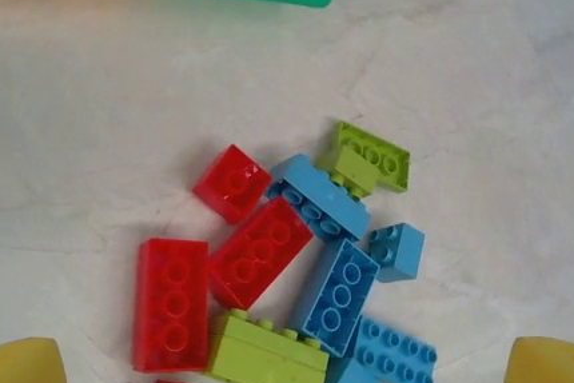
If the gripper pulled the lime brick located at column 382, row 152 sideways toward itself, which way would the lime brick located at column 382, row 152 slide, left or right, from the camera's view?
=> left
Starting at the blue brick located at column 337, row 288 in the picture, which horizontal direction leads away from the red lego located at column 232, row 186, left or right?
=> right
Sweeping your eyes right to left across the picture, which one do you see second, the red lego located at column 232, row 186 or the blue brick located at column 337, row 288?
=> the red lego
Relative to the lime brick located at column 382, row 152, does the gripper go away from or toward it when sliding slightly left in the camera's view?
=> away from
If you convert top-origin pixel y to y-up coordinates using y' = height - y, which has the larger y', the lime brick located at column 382, row 152 or the blue brick located at column 337, row 288?
=> the lime brick
